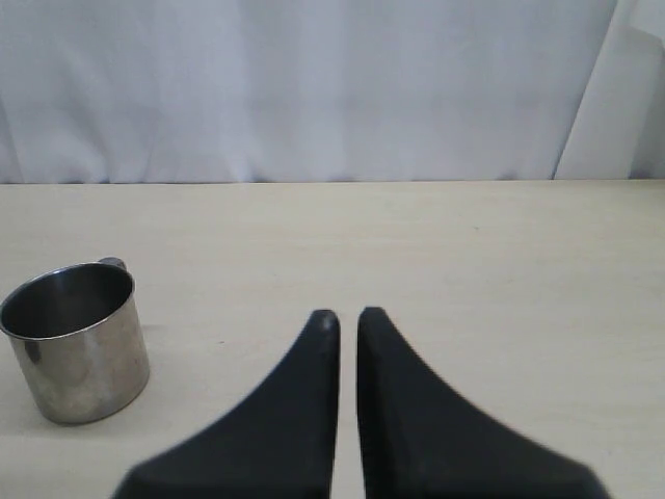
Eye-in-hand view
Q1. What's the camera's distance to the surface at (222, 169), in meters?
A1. About 0.70 m

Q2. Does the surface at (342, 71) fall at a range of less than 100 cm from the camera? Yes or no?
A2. Yes

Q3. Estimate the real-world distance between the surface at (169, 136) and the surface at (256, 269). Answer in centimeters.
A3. About 26 cm

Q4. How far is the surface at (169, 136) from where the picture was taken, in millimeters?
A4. About 676 mm

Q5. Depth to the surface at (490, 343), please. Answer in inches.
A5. About 17 in

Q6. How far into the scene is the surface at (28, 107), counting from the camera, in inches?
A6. About 26 in

